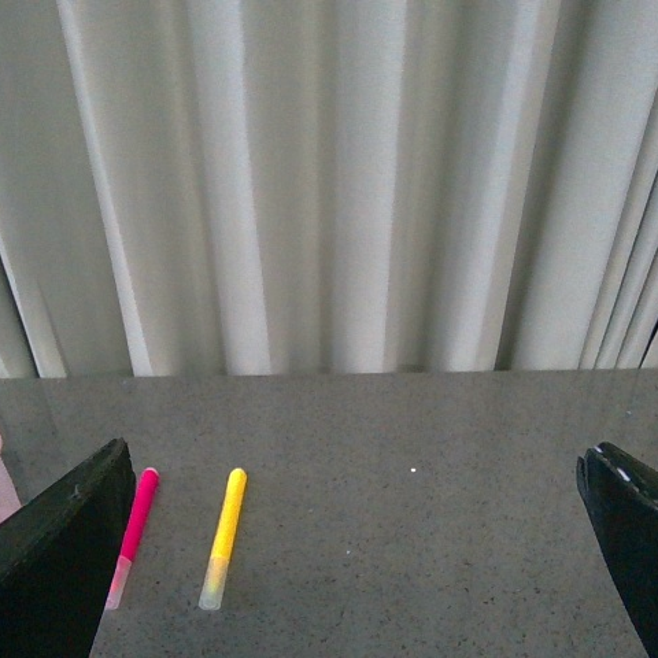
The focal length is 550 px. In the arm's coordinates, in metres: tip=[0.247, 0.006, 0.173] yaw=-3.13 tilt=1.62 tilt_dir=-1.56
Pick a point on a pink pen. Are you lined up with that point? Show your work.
Pink pen: at (148, 483)
Spot straight below the gripper: below the image
Error right in the image ~ -0.159 m
Error up in the image ~ 0.299 m
Image right, in the arm's axes = (cos(yaw), sin(yaw)) = (cos(-3.13), sin(-3.13)) = (-1.000, -0.012)
Image up, in the arm's axes = (-sin(yaw), cos(yaw)) = (0.012, -1.000)
Move = error right * image right + error up * image up = -0.159 * (-1.000, -0.012) + 0.299 * (0.012, -1.000) = (0.163, -0.297) m
Goal = tip + move = (0.247, 0.006) + (0.163, -0.297) = (0.410, -0.291) m
Length of the move = sqrt(0.163**2 + (-0.297)**2) = 0.339 m
Lined up (within 0.02 m)? 0.339 >= 0.02, so no
